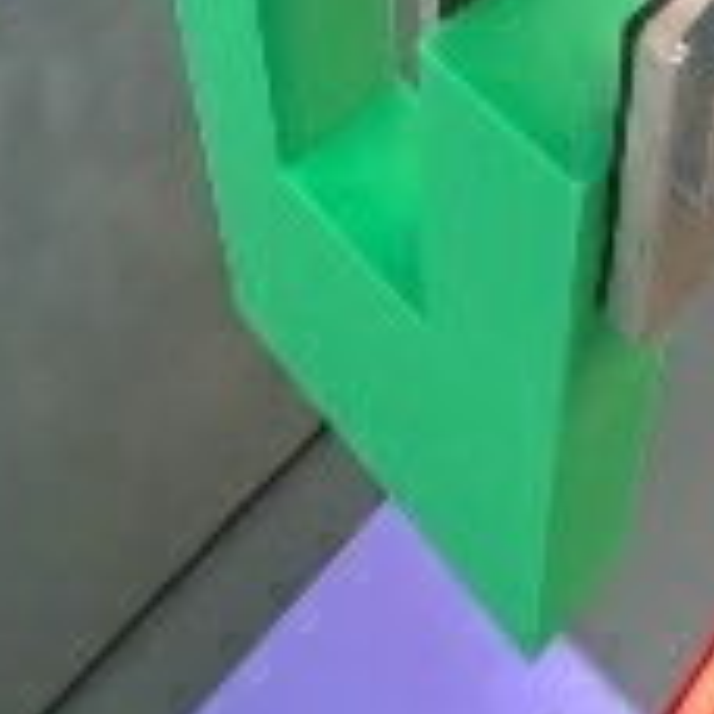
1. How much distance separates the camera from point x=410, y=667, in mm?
Close to 380 mm.
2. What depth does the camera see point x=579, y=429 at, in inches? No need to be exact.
The depth is 6 in.
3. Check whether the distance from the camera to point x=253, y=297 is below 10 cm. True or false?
false
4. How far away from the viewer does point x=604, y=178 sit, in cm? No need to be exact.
About 13 cm from the camera.
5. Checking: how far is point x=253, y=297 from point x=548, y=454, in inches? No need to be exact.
approx 4 in
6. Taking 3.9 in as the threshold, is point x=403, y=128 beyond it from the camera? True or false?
true
